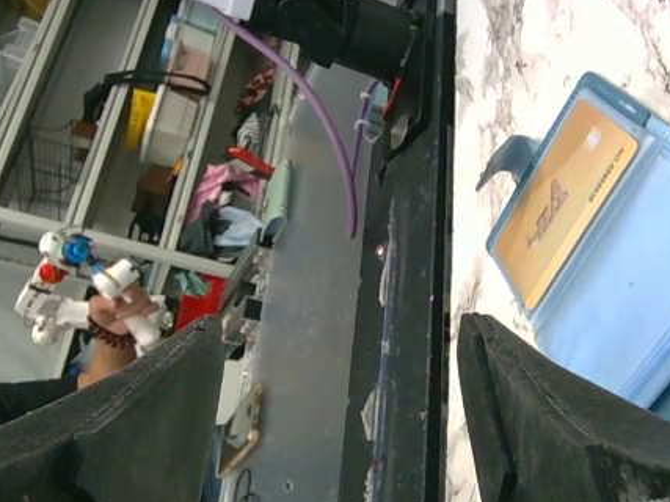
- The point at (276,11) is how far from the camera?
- about 0.474 m
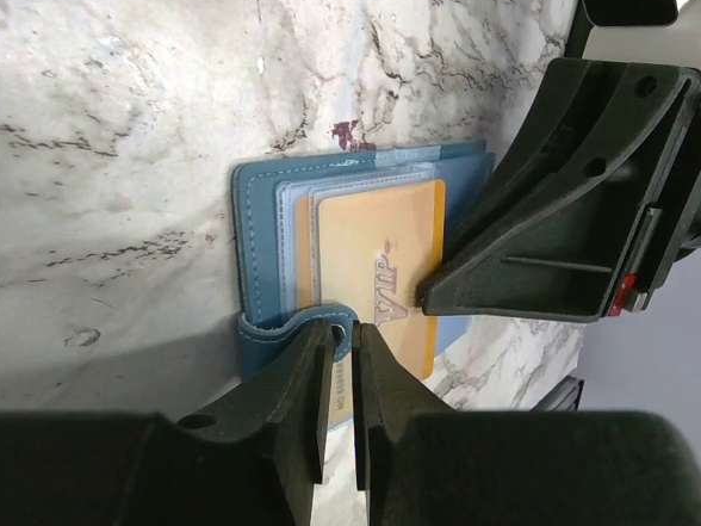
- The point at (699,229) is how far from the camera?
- about 0.205 m
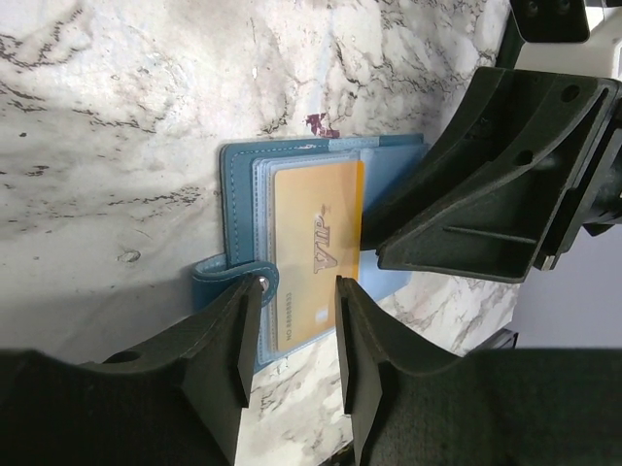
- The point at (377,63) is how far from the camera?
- about 0.199 m
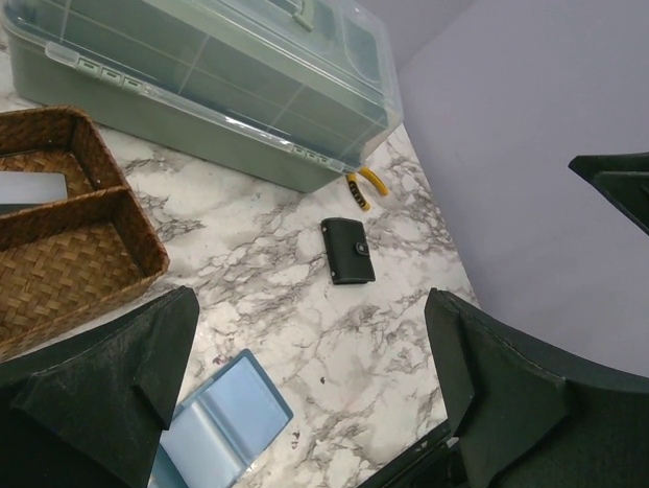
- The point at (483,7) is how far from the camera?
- about 0.811 m
